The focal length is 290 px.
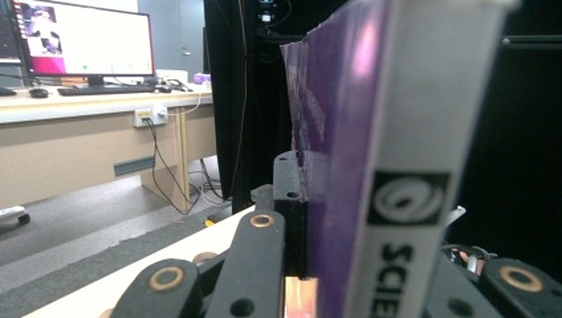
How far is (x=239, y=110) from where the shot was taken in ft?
5.12

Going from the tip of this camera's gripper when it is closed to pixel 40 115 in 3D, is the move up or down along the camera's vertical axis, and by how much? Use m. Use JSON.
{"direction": "up", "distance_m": 0.184}

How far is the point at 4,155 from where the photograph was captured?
112.2cm

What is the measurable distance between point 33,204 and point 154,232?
2.878 feet

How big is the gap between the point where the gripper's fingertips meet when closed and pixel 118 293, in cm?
47.4

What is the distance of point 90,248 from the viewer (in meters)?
1.46

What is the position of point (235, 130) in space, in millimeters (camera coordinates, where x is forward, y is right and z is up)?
(1604, -260, 160)

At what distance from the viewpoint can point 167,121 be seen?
160.1 cm

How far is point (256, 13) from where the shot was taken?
1468mm

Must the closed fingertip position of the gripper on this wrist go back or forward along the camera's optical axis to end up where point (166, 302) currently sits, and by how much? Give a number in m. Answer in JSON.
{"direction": "back", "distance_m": 0.061}

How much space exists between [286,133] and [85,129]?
1.02 meters

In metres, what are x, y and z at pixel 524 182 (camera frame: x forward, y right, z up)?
(0.902, 0.766, -0.073)

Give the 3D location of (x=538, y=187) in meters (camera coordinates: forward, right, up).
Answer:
(0.881, 0.793, -0.088)

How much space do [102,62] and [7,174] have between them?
762 millimetres

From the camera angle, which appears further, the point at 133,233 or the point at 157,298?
the point at 133,233

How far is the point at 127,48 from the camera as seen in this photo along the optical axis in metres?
1.67

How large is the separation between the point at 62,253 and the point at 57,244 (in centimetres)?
9.8

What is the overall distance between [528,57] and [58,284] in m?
1.92

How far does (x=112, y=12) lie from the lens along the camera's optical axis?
157.5 cm

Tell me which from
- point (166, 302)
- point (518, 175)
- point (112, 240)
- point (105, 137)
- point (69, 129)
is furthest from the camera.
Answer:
point (112, 240)

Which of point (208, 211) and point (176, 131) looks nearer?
point (176, 131)

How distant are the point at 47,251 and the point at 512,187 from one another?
2.00m

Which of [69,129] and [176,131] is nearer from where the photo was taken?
[69,129]

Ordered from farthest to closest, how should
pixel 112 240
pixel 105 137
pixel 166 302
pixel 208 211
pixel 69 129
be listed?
pixel 208 211 → pixel 112 240 → pixel 105 137 → pixel 69 129 → pixel 166 302

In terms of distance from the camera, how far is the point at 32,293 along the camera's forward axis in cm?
117.3

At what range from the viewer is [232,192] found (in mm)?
1728

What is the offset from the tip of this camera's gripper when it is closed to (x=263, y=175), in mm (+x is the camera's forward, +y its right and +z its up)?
(1702, -129, -96)
